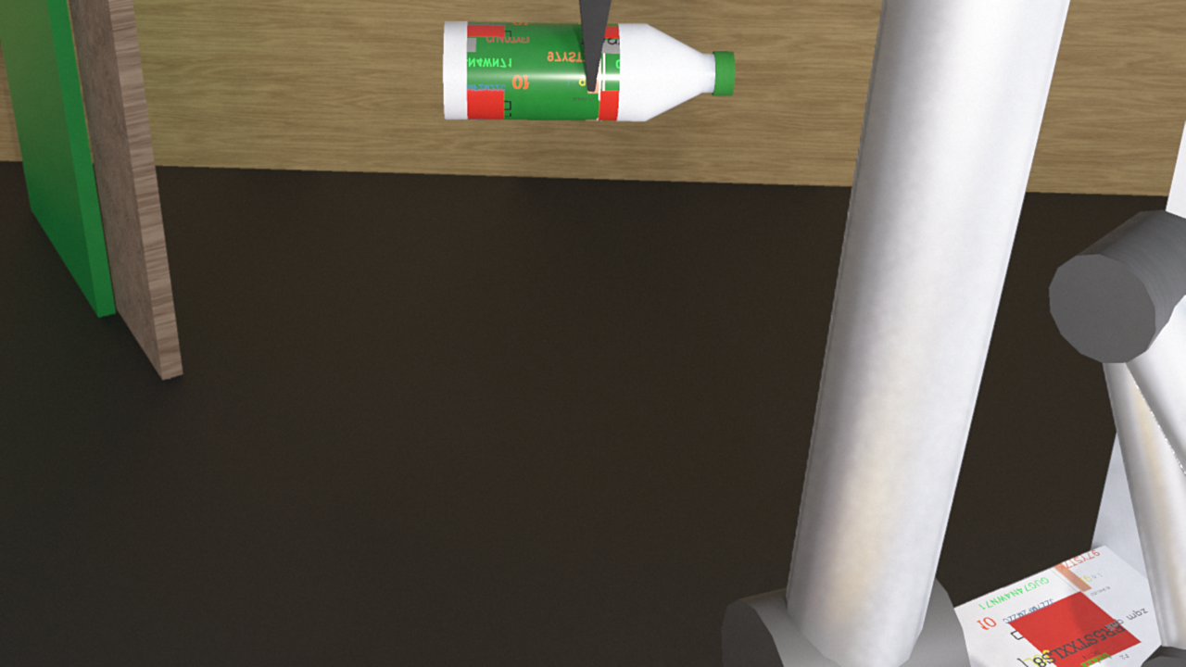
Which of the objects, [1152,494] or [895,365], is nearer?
[895,365]

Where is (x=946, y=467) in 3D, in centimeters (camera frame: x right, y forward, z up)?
(16.7, 82.4, -6.3)

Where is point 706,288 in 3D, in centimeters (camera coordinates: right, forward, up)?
(22.4, 344.1, 8.9)

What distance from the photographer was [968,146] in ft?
2.316

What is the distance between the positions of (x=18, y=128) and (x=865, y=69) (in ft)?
5.739

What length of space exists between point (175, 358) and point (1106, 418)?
166.4 cm

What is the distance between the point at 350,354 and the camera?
3224 mm

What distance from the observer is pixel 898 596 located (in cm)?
86.7

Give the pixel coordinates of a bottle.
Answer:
(557, 72)

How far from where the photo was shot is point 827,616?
2.895 feet

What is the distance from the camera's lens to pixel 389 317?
3.333m

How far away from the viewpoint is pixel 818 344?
10.757ft

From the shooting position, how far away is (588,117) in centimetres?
116.7

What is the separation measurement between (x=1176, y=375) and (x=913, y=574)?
166 millimetres

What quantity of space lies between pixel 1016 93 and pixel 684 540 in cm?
213.7

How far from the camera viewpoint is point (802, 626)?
0.900 metres

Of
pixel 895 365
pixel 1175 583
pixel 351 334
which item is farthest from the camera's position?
pixel 351 334
